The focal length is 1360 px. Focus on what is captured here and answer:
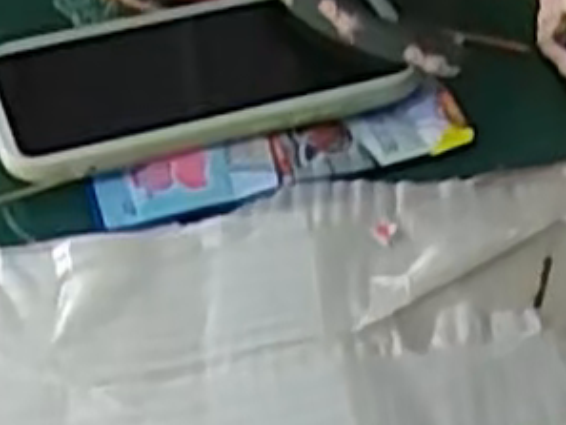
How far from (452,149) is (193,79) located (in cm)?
11.8

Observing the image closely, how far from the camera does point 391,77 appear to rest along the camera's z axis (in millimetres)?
538

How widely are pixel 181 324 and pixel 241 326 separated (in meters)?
0.02

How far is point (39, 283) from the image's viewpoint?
485 mm

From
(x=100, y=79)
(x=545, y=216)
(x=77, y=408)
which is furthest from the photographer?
(x=100, y=79)

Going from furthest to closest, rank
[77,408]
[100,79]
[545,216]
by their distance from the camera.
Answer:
1. [100,79]
2. [545,216]
3. [77,408]

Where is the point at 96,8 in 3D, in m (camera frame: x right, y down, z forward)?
(-0.077, -0.085, 0.586)

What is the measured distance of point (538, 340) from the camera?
0.45 metres

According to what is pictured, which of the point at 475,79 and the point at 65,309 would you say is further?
the point at 475,79

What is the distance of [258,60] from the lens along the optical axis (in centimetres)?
57.5

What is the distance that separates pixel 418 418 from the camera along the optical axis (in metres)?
0.44

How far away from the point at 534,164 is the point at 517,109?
3.2 cm

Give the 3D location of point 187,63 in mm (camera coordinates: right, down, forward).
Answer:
(-39, -62, 579)

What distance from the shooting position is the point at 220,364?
459 millimetres

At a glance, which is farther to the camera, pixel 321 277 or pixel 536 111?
pixel 536 111

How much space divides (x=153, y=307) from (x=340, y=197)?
0.08 metres

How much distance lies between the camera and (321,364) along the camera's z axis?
17.98 inches

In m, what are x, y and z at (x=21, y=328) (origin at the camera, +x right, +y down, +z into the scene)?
(-0.087, 0.040, 0.473)

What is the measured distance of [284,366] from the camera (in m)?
0.46

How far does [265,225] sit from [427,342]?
8.1 centimetres

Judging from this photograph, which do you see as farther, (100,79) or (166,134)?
(100,79)

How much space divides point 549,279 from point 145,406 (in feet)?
0.48

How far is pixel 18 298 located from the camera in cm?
48.2
